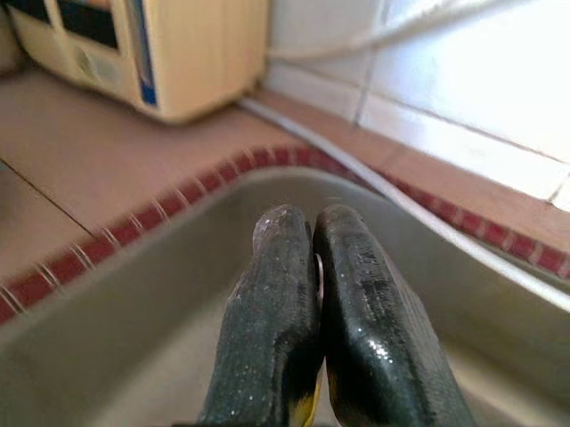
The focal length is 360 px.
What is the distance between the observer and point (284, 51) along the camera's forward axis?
15.08 inches

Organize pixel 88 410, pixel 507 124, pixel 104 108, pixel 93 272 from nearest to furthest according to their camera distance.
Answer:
1. pixel 93 272
2. pixel 88 410
3. pixel 507 124
4. pixel 104 108

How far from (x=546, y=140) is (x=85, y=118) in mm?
402

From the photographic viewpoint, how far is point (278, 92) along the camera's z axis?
1.364 ft

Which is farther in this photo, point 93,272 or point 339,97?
point 339,97

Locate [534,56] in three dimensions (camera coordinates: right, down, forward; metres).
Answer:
(0.192, -0.116, 0.269)

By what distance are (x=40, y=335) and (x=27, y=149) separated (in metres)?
0.160

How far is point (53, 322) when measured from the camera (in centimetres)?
20.8

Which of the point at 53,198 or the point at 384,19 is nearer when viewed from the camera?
the point at 53,198

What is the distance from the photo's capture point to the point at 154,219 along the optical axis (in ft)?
0.817

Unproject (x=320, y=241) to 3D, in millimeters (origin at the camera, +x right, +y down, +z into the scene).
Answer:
(8, 7, 76)

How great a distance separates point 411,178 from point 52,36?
1.132 ft

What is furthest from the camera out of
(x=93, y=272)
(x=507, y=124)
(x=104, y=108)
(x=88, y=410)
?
(x=104, y=108)

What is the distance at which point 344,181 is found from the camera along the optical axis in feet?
1.053

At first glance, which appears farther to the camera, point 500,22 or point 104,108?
point 104,108

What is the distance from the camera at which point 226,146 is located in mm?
319

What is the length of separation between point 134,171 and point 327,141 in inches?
6.54

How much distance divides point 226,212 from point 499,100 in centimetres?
24.9

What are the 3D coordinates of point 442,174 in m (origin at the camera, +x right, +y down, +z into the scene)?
(0.145, -0.031, 0.324)

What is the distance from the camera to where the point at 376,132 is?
37.1 centimetres

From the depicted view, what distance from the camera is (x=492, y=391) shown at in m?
0.318

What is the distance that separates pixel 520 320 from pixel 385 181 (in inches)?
6.11

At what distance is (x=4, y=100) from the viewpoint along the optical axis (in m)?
0.334
